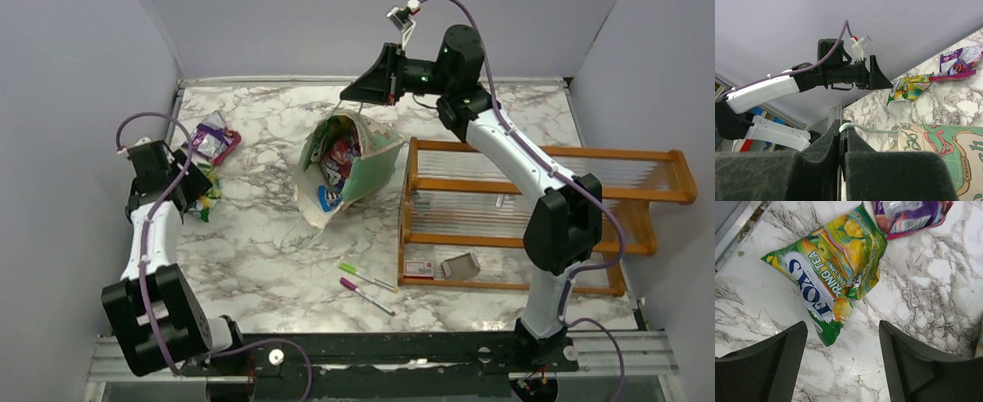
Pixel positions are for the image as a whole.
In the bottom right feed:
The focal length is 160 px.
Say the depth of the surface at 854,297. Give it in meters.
0.217 meters
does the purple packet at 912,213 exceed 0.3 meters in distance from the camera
no
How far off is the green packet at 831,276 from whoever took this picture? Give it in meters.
0.191 meters
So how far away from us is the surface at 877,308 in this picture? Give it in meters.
0.267 meters
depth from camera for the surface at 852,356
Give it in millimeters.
265 millimeters
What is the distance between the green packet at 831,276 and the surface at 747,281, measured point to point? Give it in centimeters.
11.1 centimeters
